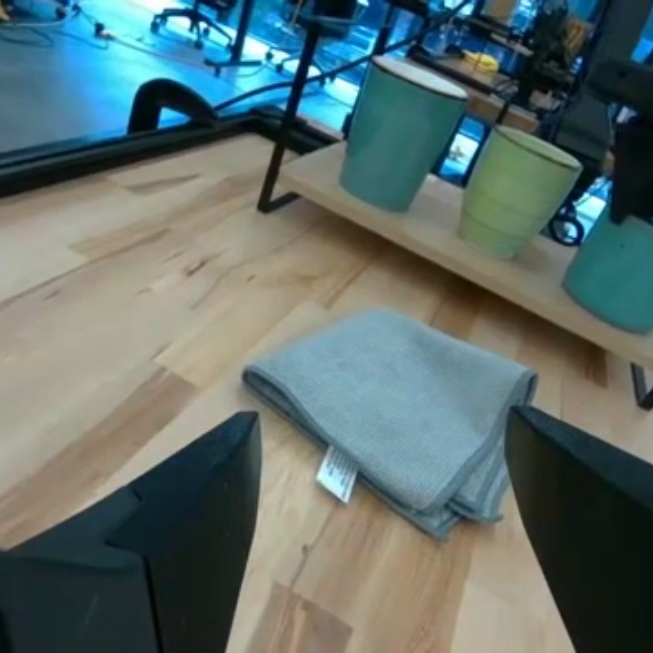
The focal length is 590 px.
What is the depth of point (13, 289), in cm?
36.1
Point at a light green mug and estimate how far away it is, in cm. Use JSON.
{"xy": [525, 175], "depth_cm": 51.3}
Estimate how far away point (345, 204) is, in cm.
54.9
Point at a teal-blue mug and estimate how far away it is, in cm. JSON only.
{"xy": [412, 106], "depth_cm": 50.9}
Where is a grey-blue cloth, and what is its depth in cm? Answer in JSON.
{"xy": [390, 390], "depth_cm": 38.4}
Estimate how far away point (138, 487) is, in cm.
7.4
